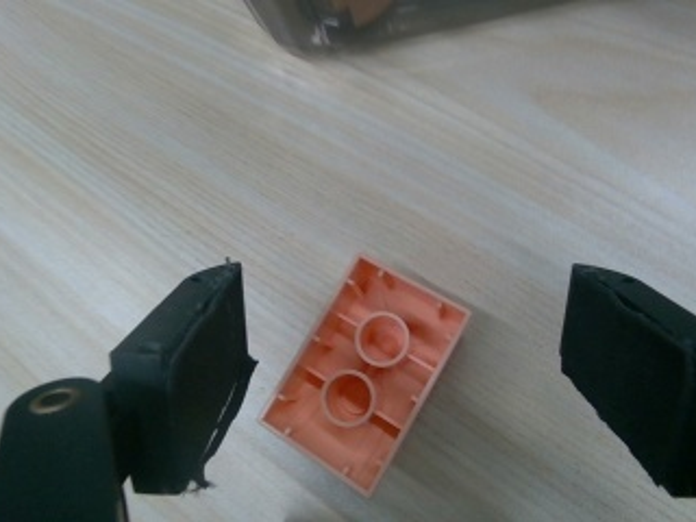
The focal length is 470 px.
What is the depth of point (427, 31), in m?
0.16
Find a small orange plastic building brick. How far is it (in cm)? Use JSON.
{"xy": [355, 386], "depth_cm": 11.5}
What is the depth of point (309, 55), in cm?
16.6
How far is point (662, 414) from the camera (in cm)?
6.7
